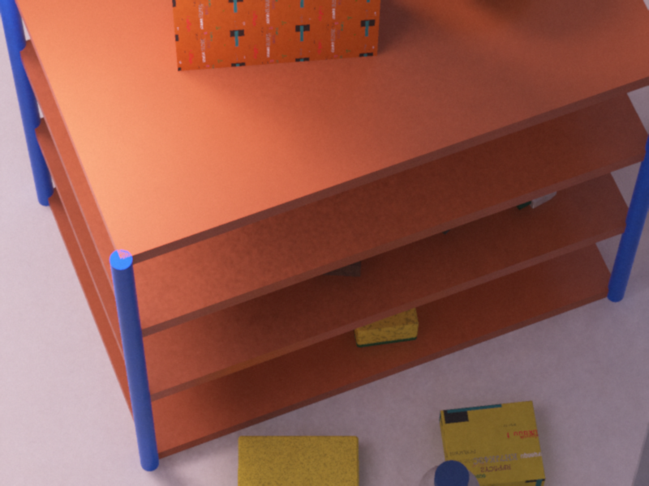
Prompt: Which object has the greater depth, pixel (40,445) or pixel (275,172)?
Response: Pixel (40,445).

Prompt: Which object has the greater depth, pixel (492,287) or pixel (167,290)?
Response: Pixel (492,287).

Prompt: Let me know the depth of pixel (306,454). (in cm)
Response: 229 centimeters.

Prompt: Can you tell how far pixel (578,338) is from the camera (cm)?
Response: 238 centimeters.

Prompt: Report the depth value at pixel (140,353). (in cm)
Response: 207 centimeters.

